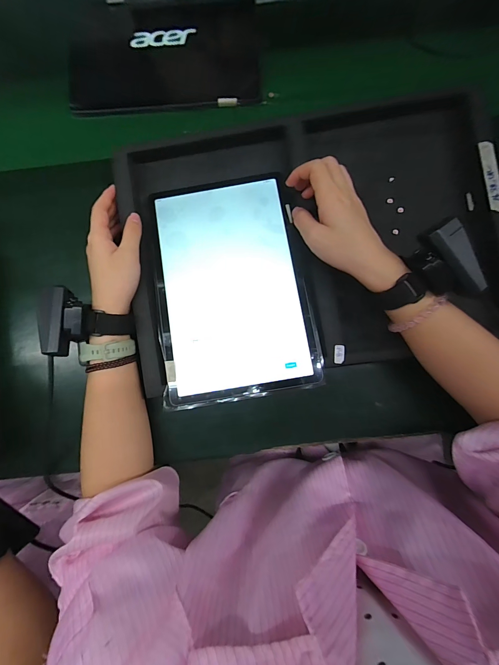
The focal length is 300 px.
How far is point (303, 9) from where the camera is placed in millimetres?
410

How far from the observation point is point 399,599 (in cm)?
20.4

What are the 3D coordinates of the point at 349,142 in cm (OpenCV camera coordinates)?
(11.8, -22.4, 35.6)

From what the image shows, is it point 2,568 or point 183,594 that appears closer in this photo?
point 183,594

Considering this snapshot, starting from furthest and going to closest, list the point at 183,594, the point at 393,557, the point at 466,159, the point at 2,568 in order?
the point at 466,159 > the point at 2,568 > the point at 393,557 > the point at 183,594

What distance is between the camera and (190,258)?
13.89 inches

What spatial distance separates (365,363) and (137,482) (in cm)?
26.7

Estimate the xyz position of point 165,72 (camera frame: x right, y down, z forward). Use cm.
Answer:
(-15.4, -47.6, 55.1)

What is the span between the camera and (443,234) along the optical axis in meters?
0.25

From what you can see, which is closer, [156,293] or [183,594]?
[183,594]

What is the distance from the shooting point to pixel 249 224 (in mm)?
352

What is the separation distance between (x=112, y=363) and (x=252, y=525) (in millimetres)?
221

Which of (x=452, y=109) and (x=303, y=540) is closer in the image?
(x=303, y=540)

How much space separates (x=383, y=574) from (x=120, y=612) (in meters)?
0.19

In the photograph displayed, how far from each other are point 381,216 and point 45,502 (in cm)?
66.4

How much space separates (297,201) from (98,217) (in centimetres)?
22.2

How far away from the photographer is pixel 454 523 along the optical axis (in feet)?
0.81

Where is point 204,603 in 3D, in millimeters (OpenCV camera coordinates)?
(-32, 191, 213)

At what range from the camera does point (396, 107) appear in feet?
1.12

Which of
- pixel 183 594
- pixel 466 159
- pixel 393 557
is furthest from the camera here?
pixel 466 159

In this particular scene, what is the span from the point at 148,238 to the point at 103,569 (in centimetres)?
31.6

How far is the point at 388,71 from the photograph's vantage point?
1.204ft

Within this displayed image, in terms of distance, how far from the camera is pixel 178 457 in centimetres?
37.2
